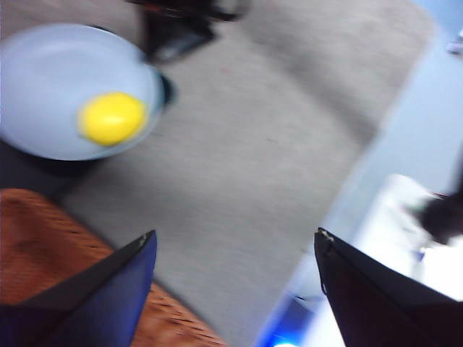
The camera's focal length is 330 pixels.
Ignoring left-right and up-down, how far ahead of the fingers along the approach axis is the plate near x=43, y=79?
346 millimetres
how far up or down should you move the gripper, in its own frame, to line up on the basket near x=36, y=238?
down: 116 millimetres
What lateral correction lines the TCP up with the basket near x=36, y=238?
left: 213 millimetres
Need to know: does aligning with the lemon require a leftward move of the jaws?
yes
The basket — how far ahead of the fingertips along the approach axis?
190 millimetres
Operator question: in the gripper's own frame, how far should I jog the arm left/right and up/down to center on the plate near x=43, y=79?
left: 260 millimetres, then up: 36 millimetres
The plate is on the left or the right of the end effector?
left
